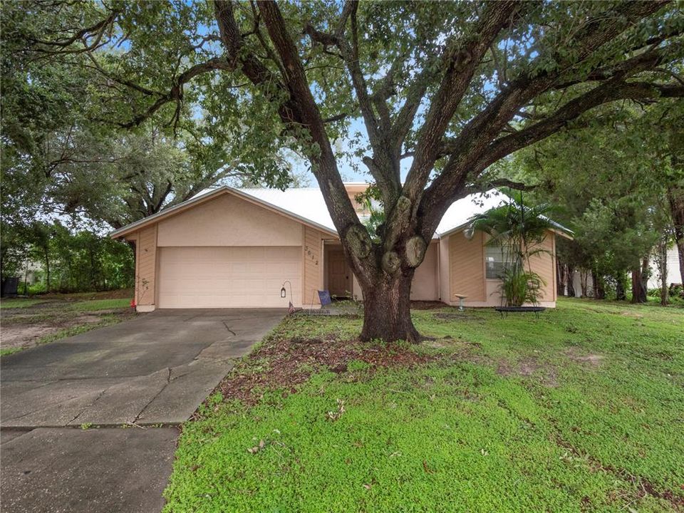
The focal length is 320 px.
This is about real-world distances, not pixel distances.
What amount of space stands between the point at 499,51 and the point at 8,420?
9586mm

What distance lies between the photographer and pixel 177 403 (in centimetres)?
380

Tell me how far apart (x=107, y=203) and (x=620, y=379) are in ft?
57.8

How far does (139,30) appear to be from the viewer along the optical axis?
5.96 metres

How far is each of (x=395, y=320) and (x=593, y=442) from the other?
3.17 meters

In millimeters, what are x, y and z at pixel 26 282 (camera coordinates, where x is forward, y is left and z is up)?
(17172, 17176, -1414)

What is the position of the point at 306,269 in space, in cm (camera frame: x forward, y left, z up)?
(1163, 130, -49)

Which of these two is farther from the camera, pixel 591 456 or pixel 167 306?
pixel 167 306

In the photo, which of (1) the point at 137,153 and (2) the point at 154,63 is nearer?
(2) the point at 154,63

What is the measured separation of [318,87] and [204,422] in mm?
7748

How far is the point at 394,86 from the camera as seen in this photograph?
706 cm

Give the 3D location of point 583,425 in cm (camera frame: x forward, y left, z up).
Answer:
(324, -248, -174)

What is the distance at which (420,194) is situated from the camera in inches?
208

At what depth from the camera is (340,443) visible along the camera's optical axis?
9.48ft

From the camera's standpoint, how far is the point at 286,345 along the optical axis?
6113 millimetres

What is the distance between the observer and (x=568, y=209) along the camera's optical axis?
14.7m

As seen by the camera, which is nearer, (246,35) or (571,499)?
(571,499)

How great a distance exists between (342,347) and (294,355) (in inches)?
34.3

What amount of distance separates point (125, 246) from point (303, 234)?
12.6m

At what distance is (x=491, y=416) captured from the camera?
3371mm

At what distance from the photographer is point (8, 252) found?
15.9m

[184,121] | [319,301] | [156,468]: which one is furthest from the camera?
[319,301]

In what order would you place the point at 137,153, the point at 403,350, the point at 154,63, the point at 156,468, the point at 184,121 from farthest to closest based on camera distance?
the point at 137,153 → the point at 184,121 → the point at 154,63 → the point at 403,350 → the point at 156,468
